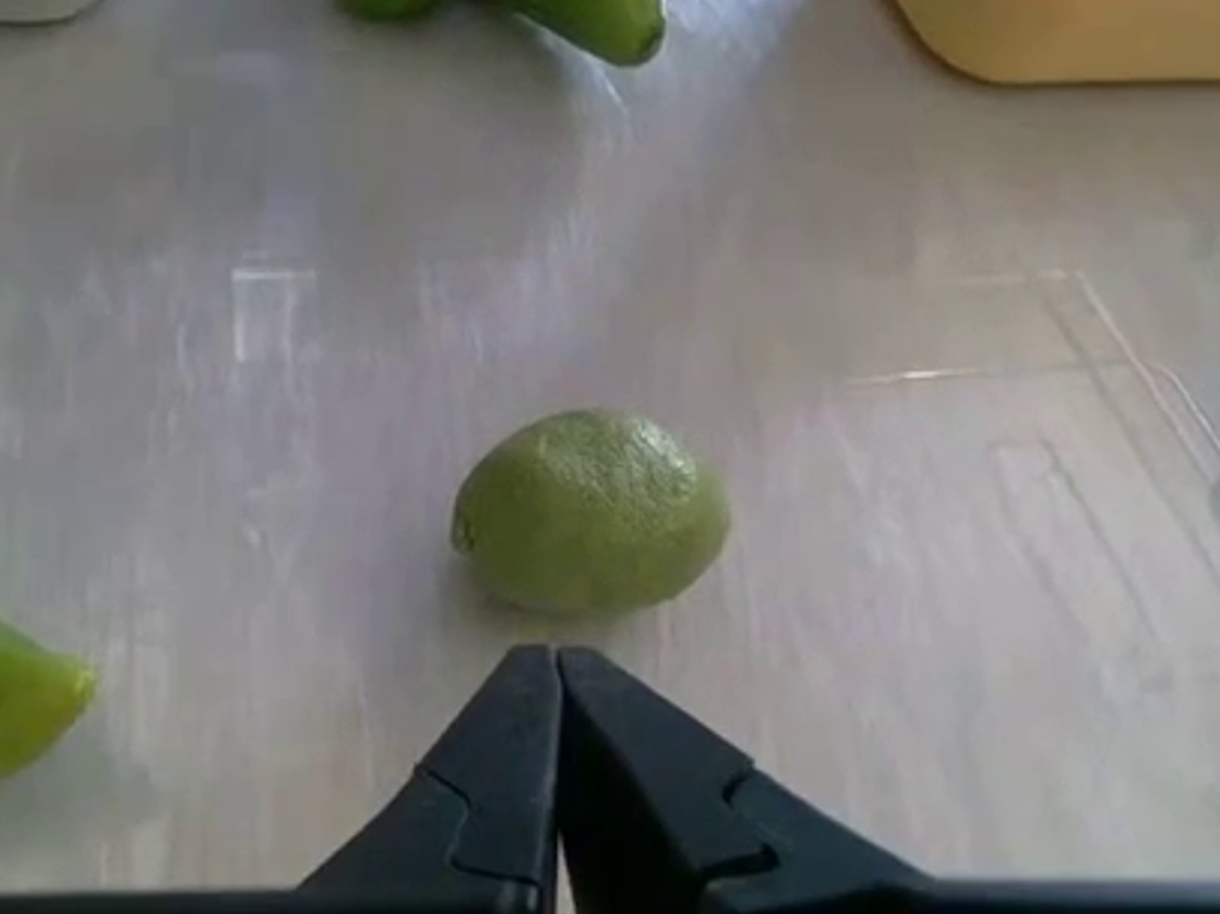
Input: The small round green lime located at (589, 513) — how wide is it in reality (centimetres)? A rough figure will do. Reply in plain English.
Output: The small round green lime located at (589, 513) is approximately 4 centimetres in width.
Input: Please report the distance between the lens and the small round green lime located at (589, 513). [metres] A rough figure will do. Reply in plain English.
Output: The distance between the lens and the small round green lime located at (589, 513) is 0.20 metres.
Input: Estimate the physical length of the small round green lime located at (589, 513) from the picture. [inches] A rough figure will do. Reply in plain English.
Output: A ruler laid along the small round green lime located at (589, 513) would read about 2 inches.
